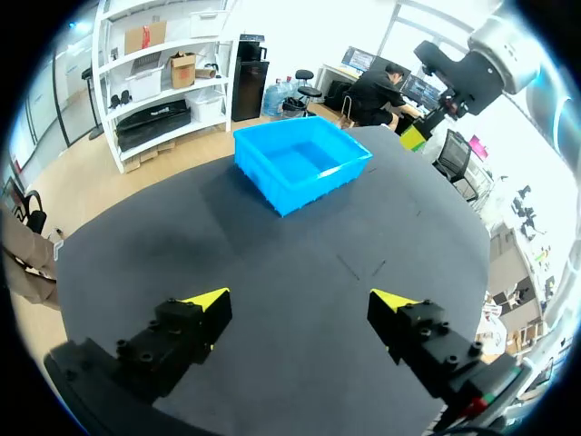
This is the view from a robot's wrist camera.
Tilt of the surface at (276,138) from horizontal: 85°
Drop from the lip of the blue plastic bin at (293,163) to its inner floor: 2.7 in
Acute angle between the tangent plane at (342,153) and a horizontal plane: 88°
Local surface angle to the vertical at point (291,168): 88°
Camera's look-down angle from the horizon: 52°
